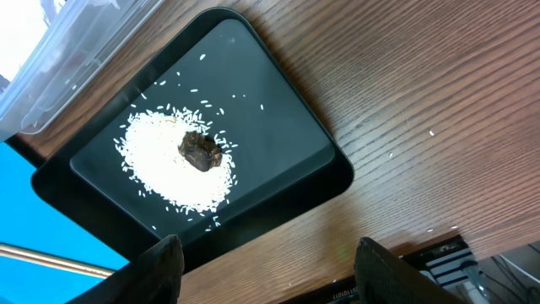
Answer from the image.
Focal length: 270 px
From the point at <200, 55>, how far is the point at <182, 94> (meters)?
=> 0.040 m
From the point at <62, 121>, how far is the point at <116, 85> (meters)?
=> 0.077 m
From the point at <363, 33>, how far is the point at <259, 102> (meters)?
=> 0.104 m
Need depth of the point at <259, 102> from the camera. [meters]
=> 0.253 m
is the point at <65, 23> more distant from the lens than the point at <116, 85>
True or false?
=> false
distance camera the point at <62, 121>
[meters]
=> 0.274 m
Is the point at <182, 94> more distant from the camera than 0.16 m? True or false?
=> true
